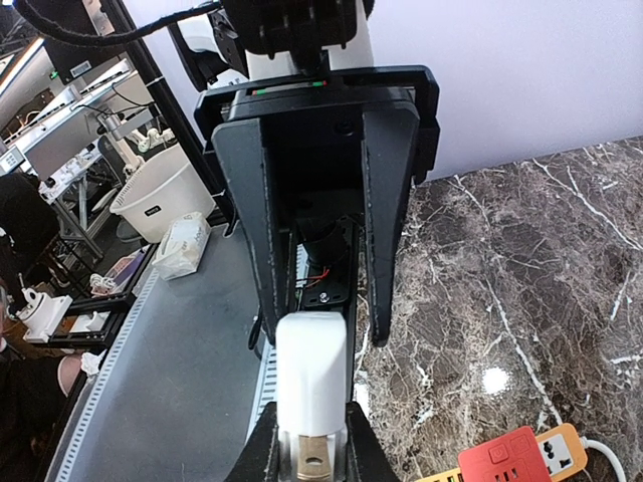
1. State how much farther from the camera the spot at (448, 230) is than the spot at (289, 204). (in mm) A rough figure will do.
351 mm
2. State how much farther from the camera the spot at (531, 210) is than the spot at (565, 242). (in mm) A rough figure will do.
69 mm
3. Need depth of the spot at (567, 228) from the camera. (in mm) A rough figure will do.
405 mm
